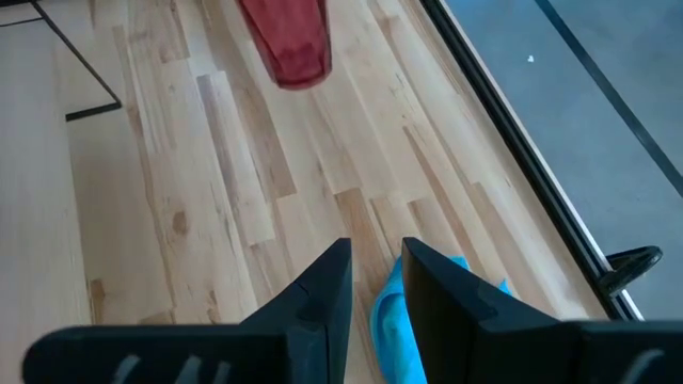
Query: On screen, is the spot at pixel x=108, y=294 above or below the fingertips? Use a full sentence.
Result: In the photo, the spot at pixel x=108, y=294 is below the fingertips.
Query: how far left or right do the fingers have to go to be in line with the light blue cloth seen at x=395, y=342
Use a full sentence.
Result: To be in line with the light blue cloth seen at x=395, y=342, the fingertips should slide 4.0 centimetres right.
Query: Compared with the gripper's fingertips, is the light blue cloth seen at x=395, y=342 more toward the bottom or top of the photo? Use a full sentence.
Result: The light blue cloth seen at x=395, y=342 is closer to the bottom edge than the gripper's fingertips.
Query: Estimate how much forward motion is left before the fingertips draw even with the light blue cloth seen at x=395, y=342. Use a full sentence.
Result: In the pointing direction, the distance still to close between the jaws and the light blue cloth seen at x=395, y=342 is 19.6 centimetres.
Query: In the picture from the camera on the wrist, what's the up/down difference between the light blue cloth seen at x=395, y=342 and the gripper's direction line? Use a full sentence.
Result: Viewed through the wrist-mounted camera, the light blue cloth seen at x=395, y=342 is displaced vertically from the gripper's boresight by 22.5 centimetres down.
